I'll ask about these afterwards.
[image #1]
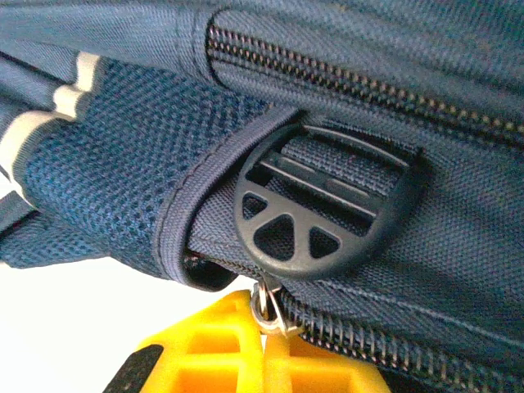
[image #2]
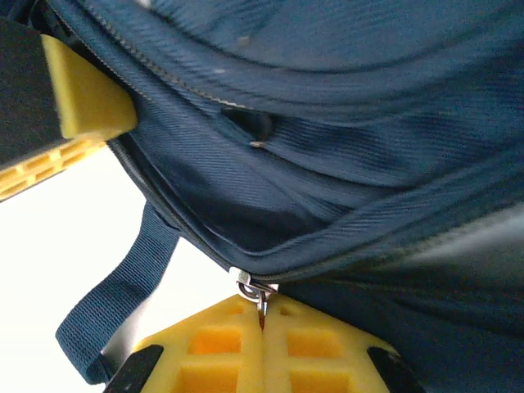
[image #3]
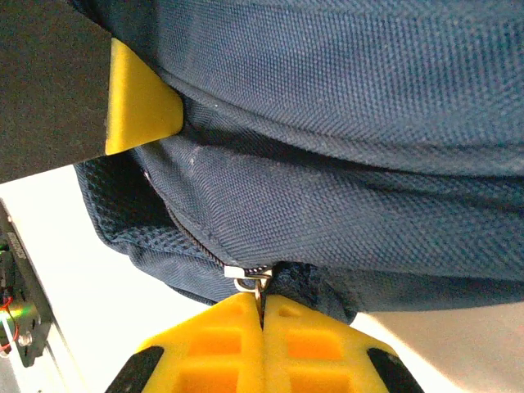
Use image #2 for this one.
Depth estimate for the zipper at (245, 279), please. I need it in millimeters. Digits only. 92
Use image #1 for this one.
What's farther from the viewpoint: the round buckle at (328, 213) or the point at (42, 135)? point at (42, 135)
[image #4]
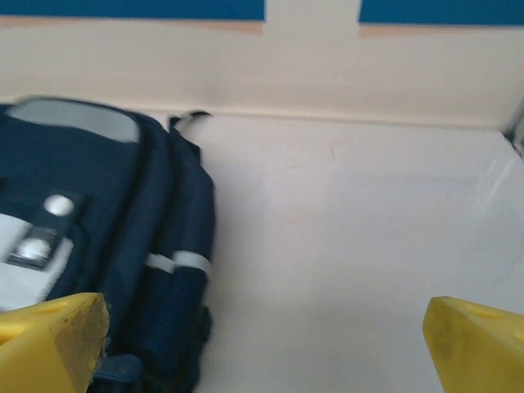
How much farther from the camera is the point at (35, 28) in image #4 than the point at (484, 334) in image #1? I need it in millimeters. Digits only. 430
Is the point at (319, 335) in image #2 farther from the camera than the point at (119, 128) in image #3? No.
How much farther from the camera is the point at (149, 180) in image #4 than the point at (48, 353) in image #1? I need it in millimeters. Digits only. 103
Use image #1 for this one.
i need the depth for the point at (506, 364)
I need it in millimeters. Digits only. 51
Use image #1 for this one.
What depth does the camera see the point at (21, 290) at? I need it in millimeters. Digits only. 178
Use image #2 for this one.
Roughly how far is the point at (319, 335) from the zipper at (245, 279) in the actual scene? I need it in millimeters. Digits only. 28
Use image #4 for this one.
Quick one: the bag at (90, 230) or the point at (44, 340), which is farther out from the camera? bag at (90, 230)
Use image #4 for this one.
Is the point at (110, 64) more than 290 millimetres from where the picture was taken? Yes.
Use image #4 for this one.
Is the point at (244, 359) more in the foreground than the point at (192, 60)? Yes.
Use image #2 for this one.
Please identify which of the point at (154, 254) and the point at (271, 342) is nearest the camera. point at (271, 342)
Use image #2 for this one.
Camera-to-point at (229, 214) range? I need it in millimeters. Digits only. 101
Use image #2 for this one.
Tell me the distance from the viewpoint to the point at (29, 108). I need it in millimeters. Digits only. 94
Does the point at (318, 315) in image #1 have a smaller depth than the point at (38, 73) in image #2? Yes.
